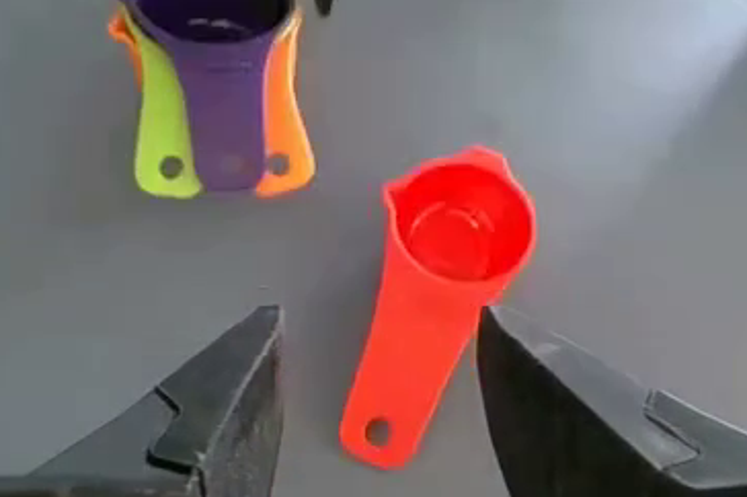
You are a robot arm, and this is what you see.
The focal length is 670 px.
If the green cup at (165, 126) were reflected across the gripper in the camera view, which side of the gripper would it end up on, left or right?
=> right
The arm must reach the red cup at (436, 282), starting from the green cup at (165, 126); which direction across the image is that, right or left?
=> right
If the image is covered over from the bottom upward, is the green cup at (165, 126) hidden before the red cup at (436, 282)?
=> no
